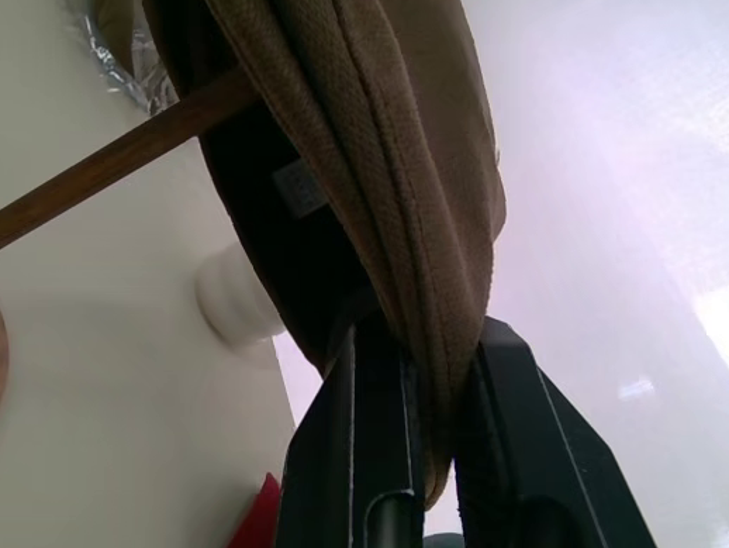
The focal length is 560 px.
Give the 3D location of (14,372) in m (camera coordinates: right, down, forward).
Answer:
(-0.196, 0.055, 0.298)

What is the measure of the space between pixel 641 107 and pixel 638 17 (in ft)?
0.43

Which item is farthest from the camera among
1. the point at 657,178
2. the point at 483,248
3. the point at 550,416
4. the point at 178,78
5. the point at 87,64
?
the point at 657,178

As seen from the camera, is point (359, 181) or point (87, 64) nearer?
point (359, 181)

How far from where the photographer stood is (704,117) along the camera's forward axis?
71.2 cm

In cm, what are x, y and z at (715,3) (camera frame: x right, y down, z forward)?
(45.0, -34.6, 73.7)

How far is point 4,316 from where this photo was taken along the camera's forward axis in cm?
30.9

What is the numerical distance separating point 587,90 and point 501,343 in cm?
79.7

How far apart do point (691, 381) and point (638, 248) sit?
166mm

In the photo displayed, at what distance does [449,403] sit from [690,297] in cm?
68.2

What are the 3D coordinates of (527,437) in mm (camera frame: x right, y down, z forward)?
(18, 18, 63)

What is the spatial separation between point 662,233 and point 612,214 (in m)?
0.06

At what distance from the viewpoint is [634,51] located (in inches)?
29.86

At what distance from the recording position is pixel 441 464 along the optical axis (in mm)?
75

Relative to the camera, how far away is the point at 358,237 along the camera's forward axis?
70 mm

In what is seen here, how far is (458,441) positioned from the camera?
7.3 cm

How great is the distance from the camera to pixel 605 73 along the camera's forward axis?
0.77m

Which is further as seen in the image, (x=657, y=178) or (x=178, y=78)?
(x=657, y=178)

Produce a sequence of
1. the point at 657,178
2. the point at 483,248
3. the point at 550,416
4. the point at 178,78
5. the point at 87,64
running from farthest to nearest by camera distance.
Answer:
the point at 657,178 > the point at 87,64 > the point at 178,78 > the point at 483,248 > the point at 550,416

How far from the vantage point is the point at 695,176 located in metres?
0.69

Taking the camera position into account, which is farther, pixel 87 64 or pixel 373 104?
pixel 87 64

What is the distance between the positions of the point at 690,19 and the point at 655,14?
1.65 inches

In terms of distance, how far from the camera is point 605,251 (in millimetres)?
703
